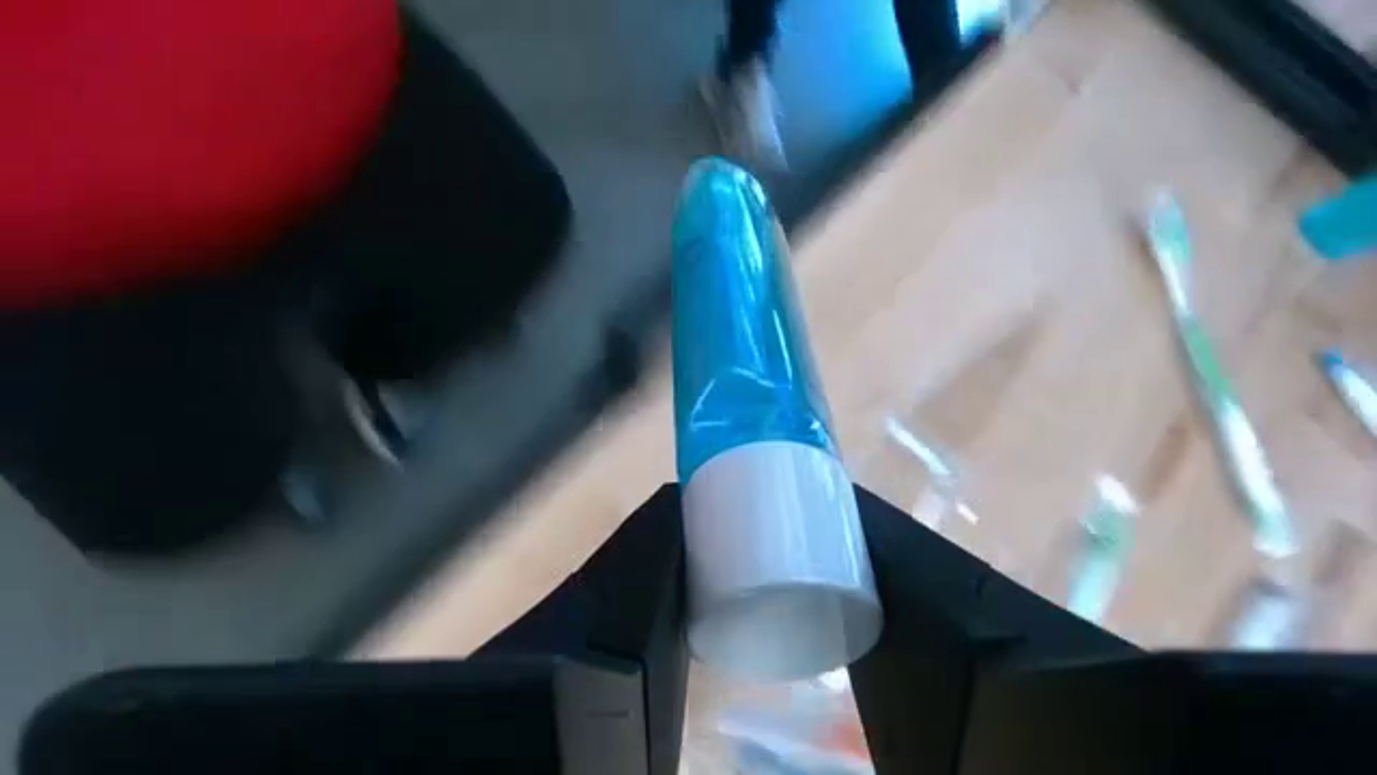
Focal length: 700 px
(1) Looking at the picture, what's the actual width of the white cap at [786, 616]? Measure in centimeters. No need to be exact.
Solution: 2 centimeters.
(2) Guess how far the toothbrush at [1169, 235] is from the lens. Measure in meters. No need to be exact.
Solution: 0.40 meters.
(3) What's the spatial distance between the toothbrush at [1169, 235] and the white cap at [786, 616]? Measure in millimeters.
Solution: 431 millimeters.
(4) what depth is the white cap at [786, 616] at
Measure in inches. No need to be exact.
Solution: 3 inches.
